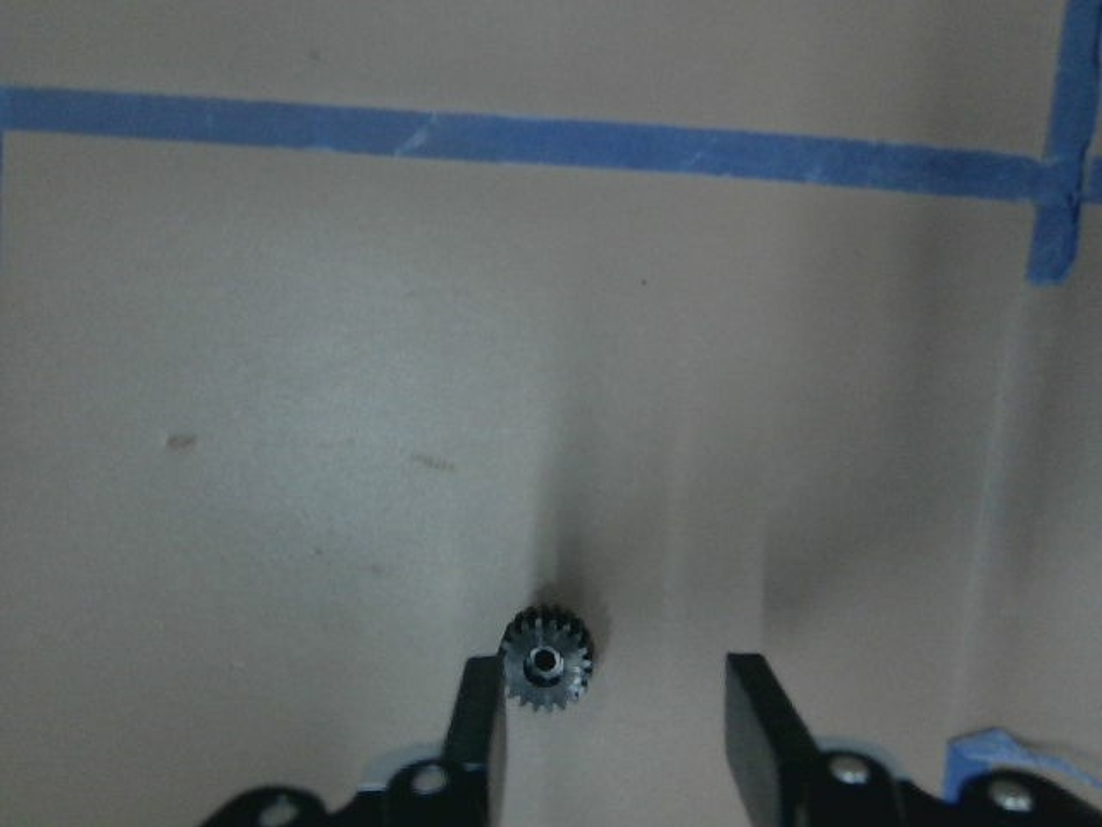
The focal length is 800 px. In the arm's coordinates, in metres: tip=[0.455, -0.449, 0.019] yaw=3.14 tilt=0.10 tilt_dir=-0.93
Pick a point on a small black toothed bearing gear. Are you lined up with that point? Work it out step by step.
Small black toothed bearing gear: pixel (544, 641)
Going straight down, the gripper lands at: (612, 656)
Error right in the picture: about -0.014 m
Error up in the picture: about 0.007 m
Picture right, in the arm's axes = (cos(yaw), sin(yaw)) = (cos(3.14), sin(3.14)) = (-1.000, 0.002)
Picture up, in the arm's axes = (-sin(yaw), cos(yaw)) = (-0.002, -1.000)
Move = error right * picture right + error up * picture up = -0.014 * (-1.000, 0.002) + 0.007 * (-0.002, -1.000) = (0.014, -0.007) m
New position = tip + move = (0.455, -0.449) + (0.014, -0.007) = (0.469, -0.456) m
Distance to move = sqrt(0.014^2 + (-0.007)^2) = 0.016 m
Lined up (within 0.02 m)? 0.016 < 0.02, so yes
